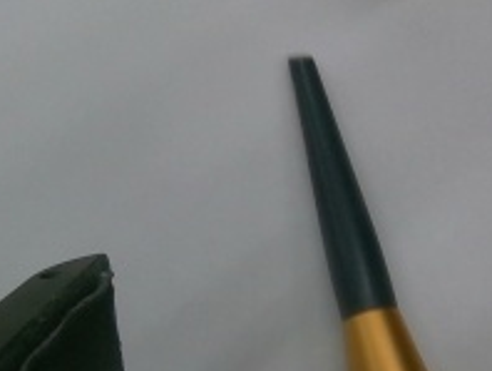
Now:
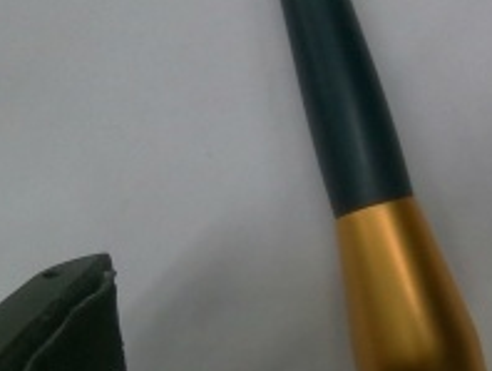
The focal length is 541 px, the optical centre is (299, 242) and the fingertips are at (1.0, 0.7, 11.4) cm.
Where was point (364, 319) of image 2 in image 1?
out of view
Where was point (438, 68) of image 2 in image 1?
[413, 228]
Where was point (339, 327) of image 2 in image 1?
out of view
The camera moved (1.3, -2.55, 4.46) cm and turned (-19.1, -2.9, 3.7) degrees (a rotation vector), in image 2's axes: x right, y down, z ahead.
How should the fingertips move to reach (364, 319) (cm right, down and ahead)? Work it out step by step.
Same point in image 1: out of view, so can't triangulate
Depth ≈ 10.4 cm
Right of the camera = (x - centre x) * depth / focal length = (364 - 299) * 10.4 / 541 = 1.2 cm
Down from the camera = (y - centre y) * depth / focal length = (319 - 242) * 10.4 / 541 = 1.5 cm
From the fingertips = (right, down, depth) - fingertips = (1.2, 1.5, 10.4) - (1.0, 0.7, 11.4) = (0.2, 0.8, -1.0) cm
Between the fingers? yes
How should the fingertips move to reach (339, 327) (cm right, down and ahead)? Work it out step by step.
Same point in image 1: out of view, so can't triangulate
Depth ≈ 12.3 cm
Right of the camera = (x - centre x) * depth / focal length = (339 - 299) * 12.3 / 541 = 0.9 cm
Down from the camera = (y - centre y) * depth / focal length = (327 - 242) * 12.3 / 541 = 1.9 cm
From the fingertips = (right, down, depth) - fingertips = (0.9, 1.9, 12.3) - (1.0, 0.7, 11.4) = (-0.1, 1.2, 0.9) cm
Between the fingers? maybe
